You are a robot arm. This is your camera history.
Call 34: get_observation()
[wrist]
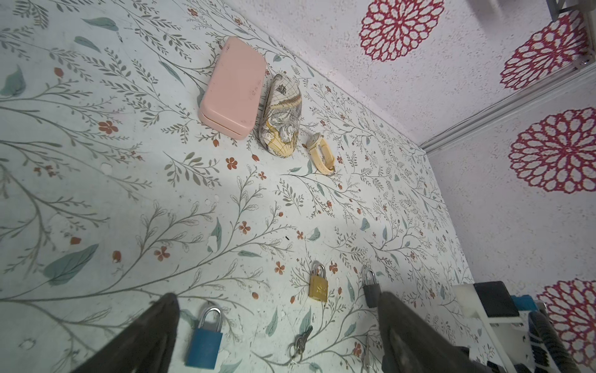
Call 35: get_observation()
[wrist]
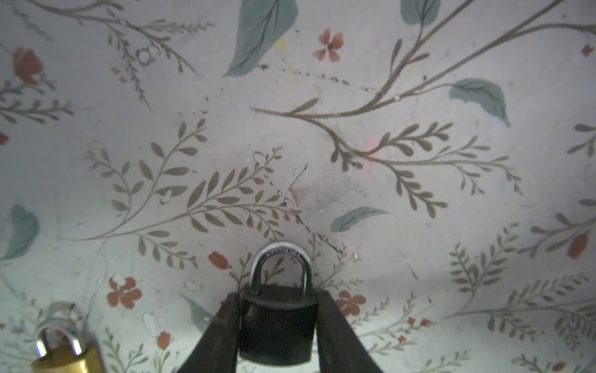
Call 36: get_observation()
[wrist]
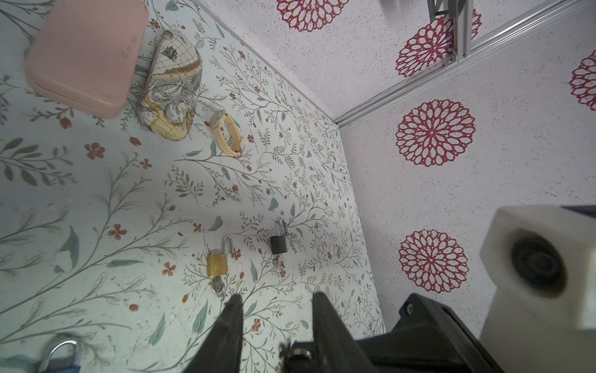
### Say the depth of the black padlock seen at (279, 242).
36.3 cm.

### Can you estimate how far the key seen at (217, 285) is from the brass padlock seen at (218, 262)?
They're about 2.6 cm apart.

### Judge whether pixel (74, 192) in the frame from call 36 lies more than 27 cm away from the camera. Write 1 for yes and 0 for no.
0

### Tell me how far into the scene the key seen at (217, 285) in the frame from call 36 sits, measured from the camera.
26.2 cm or so.

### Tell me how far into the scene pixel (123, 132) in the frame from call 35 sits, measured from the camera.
Approximately 8.4 cm.

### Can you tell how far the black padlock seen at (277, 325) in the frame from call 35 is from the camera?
8.3 cm, roughly.

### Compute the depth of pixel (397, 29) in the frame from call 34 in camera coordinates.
48.8 cm from the camera.

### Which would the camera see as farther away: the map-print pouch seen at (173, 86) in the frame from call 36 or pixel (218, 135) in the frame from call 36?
Pixel (218, 135) in the frame from call 36 is more distant.

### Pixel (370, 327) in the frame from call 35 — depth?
Close to 9.9 cm.

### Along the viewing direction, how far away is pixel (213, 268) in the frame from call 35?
9.4 cm from the camera.

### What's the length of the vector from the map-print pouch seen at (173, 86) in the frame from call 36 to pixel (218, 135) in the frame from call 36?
8.4 cm or so.

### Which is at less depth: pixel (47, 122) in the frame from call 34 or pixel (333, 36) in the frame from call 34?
Pixel (47, 122) in the frame from call 34 is closer to the camera.

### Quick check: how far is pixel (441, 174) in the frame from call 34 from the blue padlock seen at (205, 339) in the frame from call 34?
Straight line: 87.5 cm.

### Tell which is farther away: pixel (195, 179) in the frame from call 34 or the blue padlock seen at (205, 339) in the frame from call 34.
Pixel (195, 179) in the frame from call 34, I'd say.

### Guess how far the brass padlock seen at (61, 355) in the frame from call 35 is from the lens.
Somewhere near 9.6 cm.

